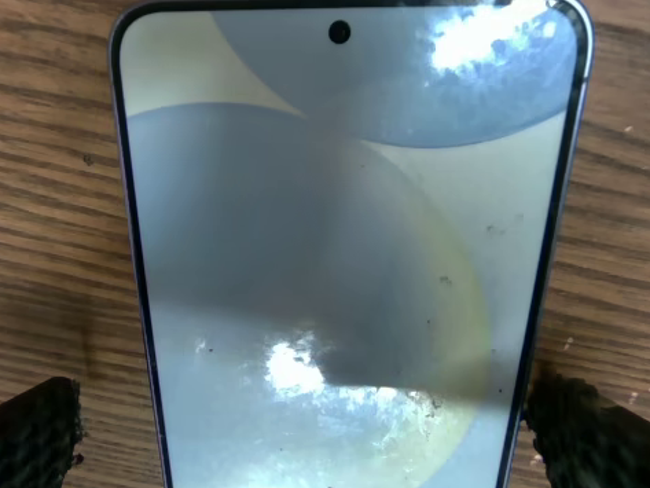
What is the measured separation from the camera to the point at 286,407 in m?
0.096

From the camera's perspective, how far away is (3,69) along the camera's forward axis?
0.259 feet

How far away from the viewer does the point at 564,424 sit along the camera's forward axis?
0.283 feet

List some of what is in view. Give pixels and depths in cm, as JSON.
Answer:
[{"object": "phone", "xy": [334, 245], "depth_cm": 8.4}]

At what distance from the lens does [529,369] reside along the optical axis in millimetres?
96

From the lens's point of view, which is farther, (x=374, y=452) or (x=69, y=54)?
(x=374, y=452)

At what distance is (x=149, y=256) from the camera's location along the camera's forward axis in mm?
85

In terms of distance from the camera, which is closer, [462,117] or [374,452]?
[462,117]

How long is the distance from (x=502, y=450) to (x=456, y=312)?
3.6cm

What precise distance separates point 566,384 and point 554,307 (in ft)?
0.054

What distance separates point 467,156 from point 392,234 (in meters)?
0.019

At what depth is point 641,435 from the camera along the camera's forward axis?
0.247ft

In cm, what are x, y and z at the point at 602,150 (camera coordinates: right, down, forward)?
(5.0, -1.7, 8.3)

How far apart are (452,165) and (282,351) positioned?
0.159 feet

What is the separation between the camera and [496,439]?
0.099 m

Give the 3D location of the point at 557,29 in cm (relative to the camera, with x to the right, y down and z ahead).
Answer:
(3.5, -3.3, 7.0)

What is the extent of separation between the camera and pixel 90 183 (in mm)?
86
